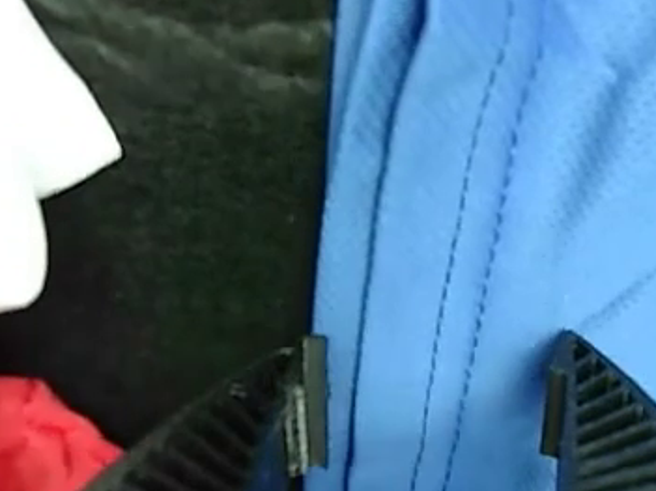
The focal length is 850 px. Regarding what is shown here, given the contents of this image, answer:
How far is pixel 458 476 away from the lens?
0.433 ft

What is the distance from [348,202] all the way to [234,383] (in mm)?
29

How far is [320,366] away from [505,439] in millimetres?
33

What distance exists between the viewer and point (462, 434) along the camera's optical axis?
12.8 cm

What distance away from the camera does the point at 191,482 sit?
0.098 meters

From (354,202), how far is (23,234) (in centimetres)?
4.2

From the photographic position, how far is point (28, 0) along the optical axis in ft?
0.358

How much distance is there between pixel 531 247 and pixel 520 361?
1.9 centimetres

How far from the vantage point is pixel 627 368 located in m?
0.126

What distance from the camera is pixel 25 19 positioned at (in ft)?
0.355

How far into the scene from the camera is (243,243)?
0.401 feet

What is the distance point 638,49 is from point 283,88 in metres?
0.046

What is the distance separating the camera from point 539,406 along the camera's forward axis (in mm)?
129

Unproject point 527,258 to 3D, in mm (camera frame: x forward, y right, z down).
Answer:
(117, 28, 2)

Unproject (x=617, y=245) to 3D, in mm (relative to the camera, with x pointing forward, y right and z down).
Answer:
(118, 41, 0)

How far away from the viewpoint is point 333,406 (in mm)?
125

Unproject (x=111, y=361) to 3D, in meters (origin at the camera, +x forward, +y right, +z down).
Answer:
(0.132, -0.033, 0.017)

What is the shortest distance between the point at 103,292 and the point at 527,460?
70mm
